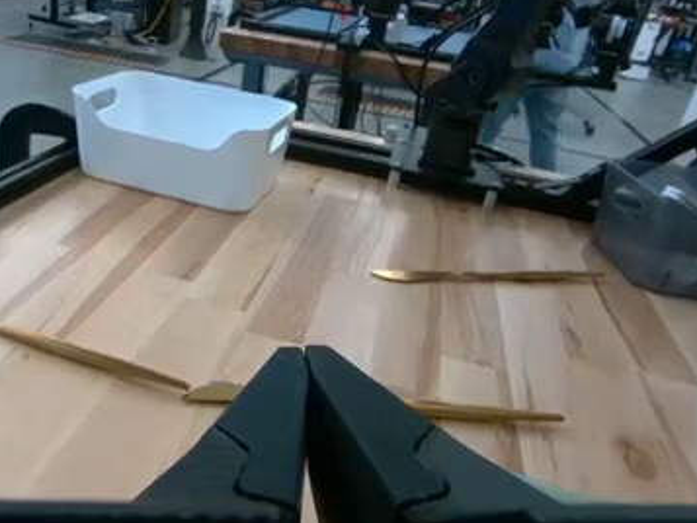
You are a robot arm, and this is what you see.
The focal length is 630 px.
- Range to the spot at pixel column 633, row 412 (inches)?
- It's roughly 16.5 inches from the lens.
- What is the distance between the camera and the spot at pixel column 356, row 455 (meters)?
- Estimated at 0.073 meters.
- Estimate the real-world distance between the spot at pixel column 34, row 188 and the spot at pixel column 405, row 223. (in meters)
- Straight line: 0.351 meters.
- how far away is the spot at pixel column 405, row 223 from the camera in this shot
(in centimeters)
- 63.7 centimeters, roughly.
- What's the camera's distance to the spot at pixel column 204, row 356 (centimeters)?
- The camera is 37.5 centimeters from the spot at pixel column 204, row 356.
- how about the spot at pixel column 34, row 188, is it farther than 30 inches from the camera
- Nope
